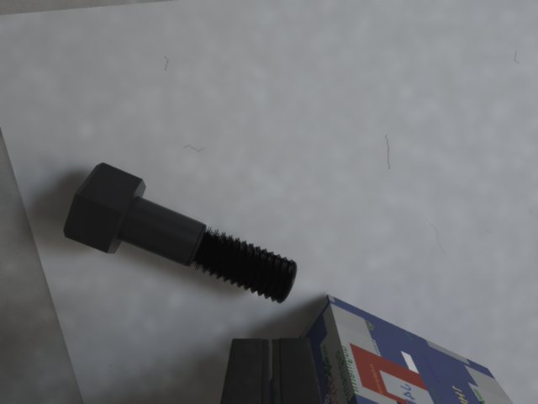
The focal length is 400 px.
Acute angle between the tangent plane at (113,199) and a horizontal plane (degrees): 60
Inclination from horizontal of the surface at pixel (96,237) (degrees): 0
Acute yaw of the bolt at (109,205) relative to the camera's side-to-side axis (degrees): 25
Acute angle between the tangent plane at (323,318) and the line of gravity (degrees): 0
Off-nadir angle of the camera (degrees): 20
